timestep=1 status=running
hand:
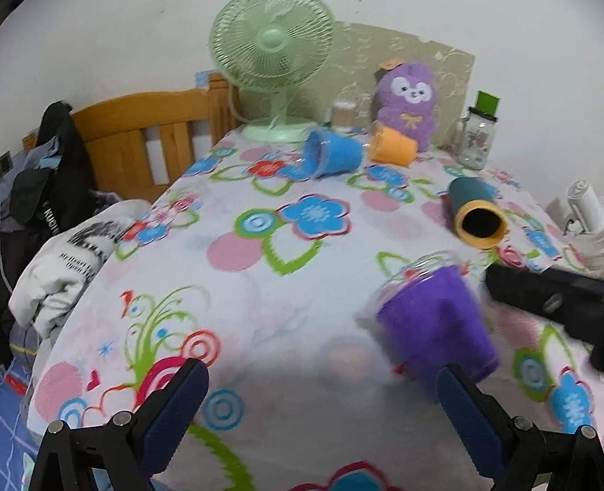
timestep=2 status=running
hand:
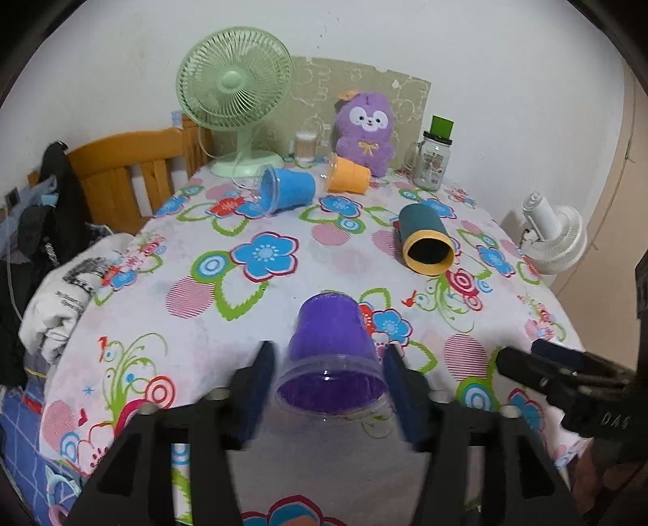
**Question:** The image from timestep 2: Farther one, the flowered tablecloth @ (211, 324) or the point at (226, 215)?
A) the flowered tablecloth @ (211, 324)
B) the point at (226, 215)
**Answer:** B

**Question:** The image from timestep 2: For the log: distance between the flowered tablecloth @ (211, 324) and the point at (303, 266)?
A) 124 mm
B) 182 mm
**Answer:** A

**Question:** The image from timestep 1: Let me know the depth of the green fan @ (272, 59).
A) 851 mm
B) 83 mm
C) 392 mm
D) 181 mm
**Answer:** C

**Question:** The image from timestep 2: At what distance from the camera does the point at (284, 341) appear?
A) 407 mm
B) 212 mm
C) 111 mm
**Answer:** B

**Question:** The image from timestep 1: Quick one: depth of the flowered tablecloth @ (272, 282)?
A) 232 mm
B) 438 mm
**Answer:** A

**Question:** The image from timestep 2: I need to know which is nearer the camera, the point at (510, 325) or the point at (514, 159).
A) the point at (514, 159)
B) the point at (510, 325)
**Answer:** B

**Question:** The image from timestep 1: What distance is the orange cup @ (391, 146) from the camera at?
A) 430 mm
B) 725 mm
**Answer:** A

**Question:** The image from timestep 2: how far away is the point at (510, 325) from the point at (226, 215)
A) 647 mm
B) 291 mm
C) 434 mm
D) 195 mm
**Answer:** C

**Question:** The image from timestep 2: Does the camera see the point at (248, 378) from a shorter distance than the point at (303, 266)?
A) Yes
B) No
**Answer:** A

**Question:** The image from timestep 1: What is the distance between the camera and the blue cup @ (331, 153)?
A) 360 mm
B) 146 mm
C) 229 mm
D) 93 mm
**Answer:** A

